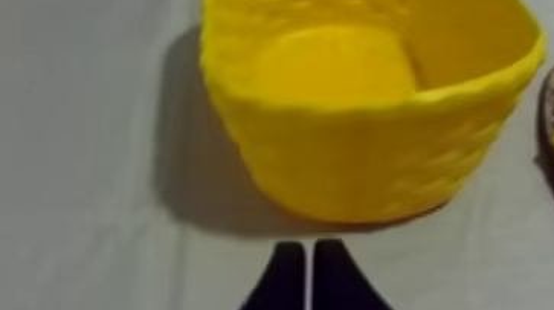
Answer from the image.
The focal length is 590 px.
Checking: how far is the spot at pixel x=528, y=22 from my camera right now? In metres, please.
I'd say 0.316 m.
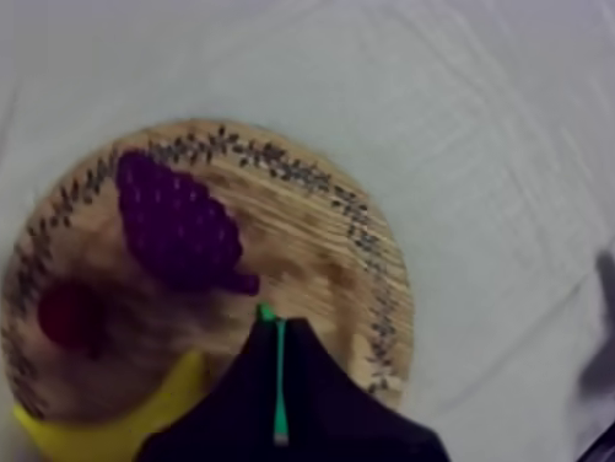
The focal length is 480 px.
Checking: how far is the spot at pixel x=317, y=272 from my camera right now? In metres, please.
I'd say 0.366 m.
